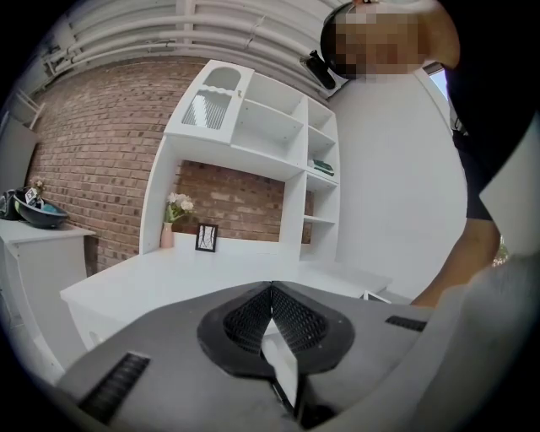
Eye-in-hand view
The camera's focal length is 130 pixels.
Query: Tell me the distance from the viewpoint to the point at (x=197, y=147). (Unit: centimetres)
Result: 54
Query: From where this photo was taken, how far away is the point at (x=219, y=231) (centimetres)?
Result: 80
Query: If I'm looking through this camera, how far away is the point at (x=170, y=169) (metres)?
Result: 0.57
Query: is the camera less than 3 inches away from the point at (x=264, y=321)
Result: No.
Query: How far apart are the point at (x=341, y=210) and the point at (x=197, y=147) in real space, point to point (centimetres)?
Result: 126
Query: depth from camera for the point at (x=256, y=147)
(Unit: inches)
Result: 33
